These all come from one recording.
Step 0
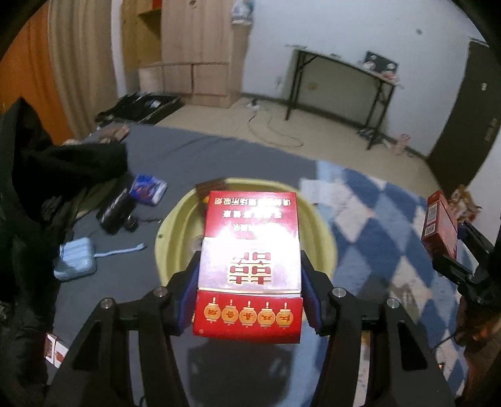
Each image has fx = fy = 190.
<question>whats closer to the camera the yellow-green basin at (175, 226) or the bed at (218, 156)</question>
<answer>Between the yellow-green basin at (175, 226) and the bed at (218, 156), the lens is nearest to the yellow-green basin.</answer>
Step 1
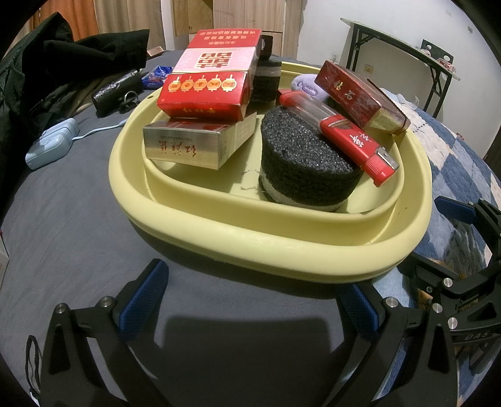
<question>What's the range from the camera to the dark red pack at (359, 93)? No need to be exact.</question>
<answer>From the viewpoint of this photo, the dark red pack at (359, 93) is 3 inches away.</answer>
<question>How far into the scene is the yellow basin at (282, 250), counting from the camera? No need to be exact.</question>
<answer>Measured from the camera, the yellow basin at (282, 250) is 3 inches away.</answer>
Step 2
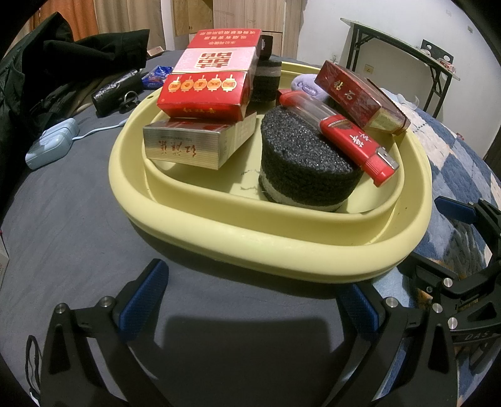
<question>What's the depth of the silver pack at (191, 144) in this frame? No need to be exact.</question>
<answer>The photo places the silver pack at (191, 144) at a depth of 4 inches.</answer>
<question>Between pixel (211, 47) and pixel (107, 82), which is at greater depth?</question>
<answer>When pixel (211, 47) and pixel (107, 82) are compared by camera distance, the farther is pixel (107, 82).</answer>
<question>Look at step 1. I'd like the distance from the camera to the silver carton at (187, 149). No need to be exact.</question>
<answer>From the look of it, the silver carton at (187, 149) is 4 inches from the camera.</answer>
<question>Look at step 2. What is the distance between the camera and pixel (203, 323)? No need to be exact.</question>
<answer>The z-distance from the camera to pixel (203, 323) is 3 inches.</answer>
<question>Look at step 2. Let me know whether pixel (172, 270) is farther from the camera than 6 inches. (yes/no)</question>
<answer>no</answer>
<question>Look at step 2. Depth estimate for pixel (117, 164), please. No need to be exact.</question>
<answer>Pixel (117, 164) sits 4 inches from the camera.</answer>
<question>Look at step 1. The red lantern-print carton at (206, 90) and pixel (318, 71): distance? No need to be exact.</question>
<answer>The estimated distance from pixel (318, 71) to the red lantern-print carton at (206, 90) is 7 inches.</answer>
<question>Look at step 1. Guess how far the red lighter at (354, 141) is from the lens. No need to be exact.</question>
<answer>The distance from the camera to the red lighter at (354, 141) is 3 inches.</answer>
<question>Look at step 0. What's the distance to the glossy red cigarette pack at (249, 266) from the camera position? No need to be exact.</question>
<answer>The camera sees the glossy red cigarette pack at (249, 266) at a depth of 4 inches.</answer>
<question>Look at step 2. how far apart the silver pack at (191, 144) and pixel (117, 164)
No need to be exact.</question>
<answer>The actual distance between the silver pack at (191, 144) and pixel (117, 164) is close to 2 inches.</answer>
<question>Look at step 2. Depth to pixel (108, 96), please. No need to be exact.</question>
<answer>Pixel (108, 96) has a depth from the camera of 7 inches.</answer>
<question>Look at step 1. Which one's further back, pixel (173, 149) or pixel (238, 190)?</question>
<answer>Of pixel (173, 149) and pixel (238, 190), the more remote from the camera is pixel (238, 190).</answer>
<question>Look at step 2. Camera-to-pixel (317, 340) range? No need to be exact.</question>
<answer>From where the picture was taken, pixel (317, 340) is about 3 inches away.</answer>
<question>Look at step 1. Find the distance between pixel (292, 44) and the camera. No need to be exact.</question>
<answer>The depth of pixel (292, 44) is 51 inches.</answer>
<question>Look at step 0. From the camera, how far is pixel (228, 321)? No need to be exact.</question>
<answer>From where the picture was taken, pixel (228, 321) is about 4 inches away.</answer>
